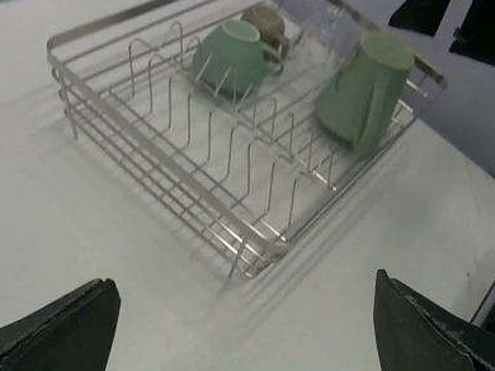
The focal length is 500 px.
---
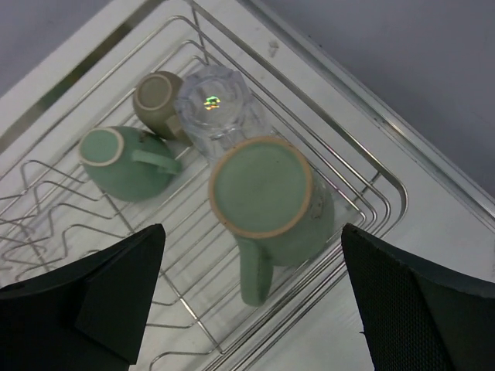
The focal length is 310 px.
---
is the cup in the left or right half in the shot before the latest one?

right

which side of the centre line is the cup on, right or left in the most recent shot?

left

